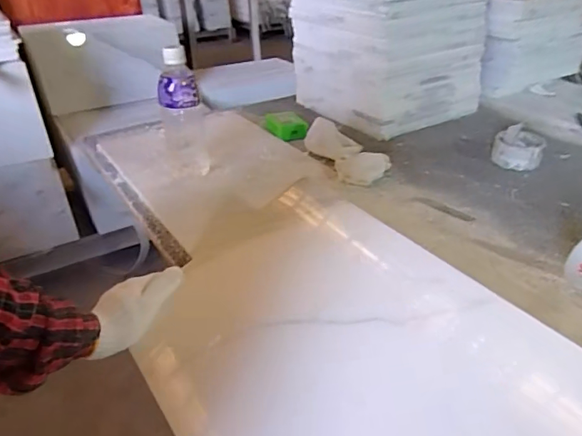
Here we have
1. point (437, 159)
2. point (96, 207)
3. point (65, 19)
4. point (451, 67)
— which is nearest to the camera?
point (437, 159)

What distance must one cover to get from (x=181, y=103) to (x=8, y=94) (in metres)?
1.292

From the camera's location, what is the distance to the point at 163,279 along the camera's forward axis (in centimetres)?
57.9

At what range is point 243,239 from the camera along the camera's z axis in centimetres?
61.5

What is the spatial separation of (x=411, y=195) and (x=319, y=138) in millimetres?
227

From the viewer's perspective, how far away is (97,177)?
173.2cm

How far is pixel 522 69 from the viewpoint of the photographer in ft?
3.746

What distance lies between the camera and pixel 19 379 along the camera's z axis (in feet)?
1.475

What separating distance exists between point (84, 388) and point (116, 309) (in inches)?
38.83

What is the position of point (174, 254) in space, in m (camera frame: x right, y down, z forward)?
(-0.157, 0.049, 0.657)

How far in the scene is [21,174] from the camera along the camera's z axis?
5.584ft

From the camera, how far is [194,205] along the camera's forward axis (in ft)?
2.445

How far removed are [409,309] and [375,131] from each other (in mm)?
565

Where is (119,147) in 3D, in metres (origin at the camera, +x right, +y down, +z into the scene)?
(-0.327, -0.134, 0.942)

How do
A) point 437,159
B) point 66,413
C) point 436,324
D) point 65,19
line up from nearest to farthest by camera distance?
point 436,324, point 437,159, point 66,413, point 65,19

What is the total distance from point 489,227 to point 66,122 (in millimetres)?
2055

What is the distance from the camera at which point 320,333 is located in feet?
1.570

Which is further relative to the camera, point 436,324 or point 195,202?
point 195,202

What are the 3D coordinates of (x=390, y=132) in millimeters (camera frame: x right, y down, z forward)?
(199, -170, 965)

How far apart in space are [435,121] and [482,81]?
0.607ft

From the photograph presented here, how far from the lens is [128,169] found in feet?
2.886

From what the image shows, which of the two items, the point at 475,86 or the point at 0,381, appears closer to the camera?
the point at 0,381
